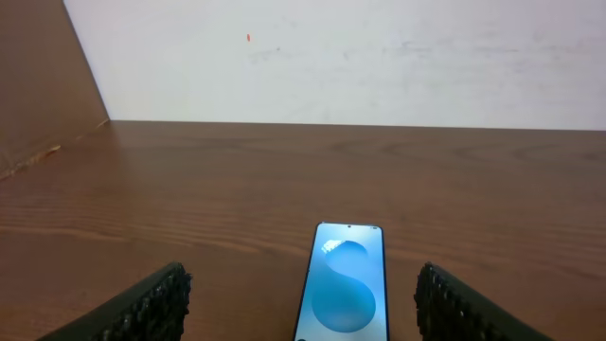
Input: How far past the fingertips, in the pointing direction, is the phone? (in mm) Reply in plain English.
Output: Along the tool axis, the phone sits beyond the tool tip by 122 millimeters.
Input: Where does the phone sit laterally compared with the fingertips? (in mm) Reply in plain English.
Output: In the left-right direction, the phone is displaced from the claw by 35 millimeters right.
